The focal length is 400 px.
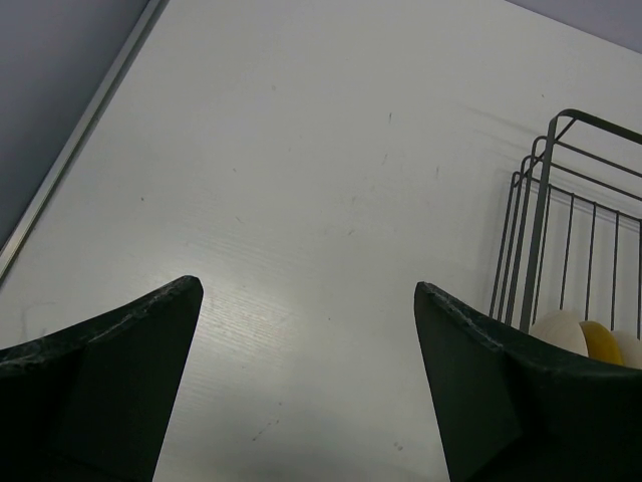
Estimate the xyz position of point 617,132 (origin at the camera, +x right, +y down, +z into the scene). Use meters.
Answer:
(0.300, -0.114, 0.395)

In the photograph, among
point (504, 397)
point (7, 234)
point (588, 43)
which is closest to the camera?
point (504, 397)

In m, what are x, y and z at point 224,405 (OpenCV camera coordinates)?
(-0.087, 0.143, 0.351)

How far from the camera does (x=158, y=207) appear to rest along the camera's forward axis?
39.2 centimetres

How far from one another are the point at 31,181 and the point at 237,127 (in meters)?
0.21

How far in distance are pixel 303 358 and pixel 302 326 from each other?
0.03 meters

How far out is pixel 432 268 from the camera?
420 millimetres

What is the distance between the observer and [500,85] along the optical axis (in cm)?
51.1

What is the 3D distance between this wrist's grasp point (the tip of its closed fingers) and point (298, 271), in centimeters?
24.7

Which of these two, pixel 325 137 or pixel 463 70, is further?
pixel 463 70

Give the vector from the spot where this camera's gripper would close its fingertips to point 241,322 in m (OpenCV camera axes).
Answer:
(-0.070, 0.057, 0.224)

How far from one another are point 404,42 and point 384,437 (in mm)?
465

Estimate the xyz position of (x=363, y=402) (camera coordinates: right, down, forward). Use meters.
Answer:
(0.040, 0.148, 0.371)

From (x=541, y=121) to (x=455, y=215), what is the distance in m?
0.19

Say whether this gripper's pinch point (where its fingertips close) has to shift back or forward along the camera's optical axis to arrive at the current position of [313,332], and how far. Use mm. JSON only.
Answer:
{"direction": "forward", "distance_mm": 232}

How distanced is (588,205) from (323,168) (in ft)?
1.08

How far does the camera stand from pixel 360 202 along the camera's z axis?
429 mm

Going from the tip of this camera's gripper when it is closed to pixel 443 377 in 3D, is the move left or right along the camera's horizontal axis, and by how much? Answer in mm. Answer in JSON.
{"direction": "right", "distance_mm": 41}

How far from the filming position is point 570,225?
1.521ft

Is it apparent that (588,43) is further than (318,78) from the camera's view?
Yes

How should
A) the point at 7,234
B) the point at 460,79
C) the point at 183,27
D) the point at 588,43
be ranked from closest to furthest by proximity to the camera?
the point at 7,234 → the point at 183,27 → the point at 460,79 → the point at 588,43

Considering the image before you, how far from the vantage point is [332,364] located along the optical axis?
1.234 feet

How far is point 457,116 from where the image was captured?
48.4 centimetres

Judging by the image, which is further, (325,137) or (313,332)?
(325,137)

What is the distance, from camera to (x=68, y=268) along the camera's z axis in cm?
36.2

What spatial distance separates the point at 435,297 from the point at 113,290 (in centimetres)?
33.2

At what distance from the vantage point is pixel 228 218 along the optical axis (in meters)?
0.40
